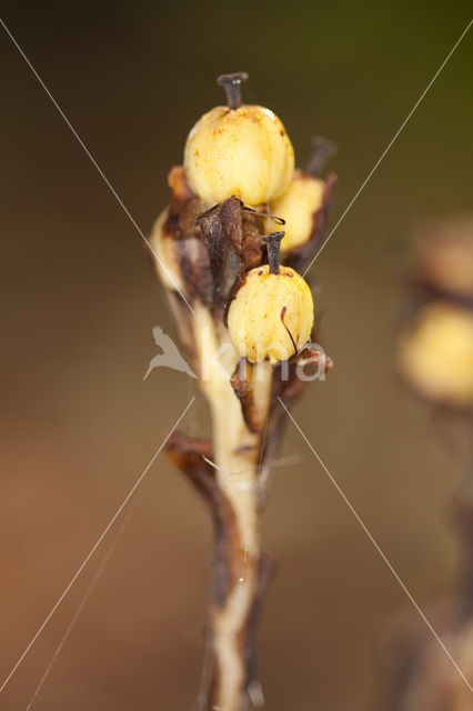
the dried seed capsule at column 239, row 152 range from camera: 8 centimeters.
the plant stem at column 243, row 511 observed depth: 9 centimeters.
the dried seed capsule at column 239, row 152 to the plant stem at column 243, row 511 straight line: 3 centimeters.
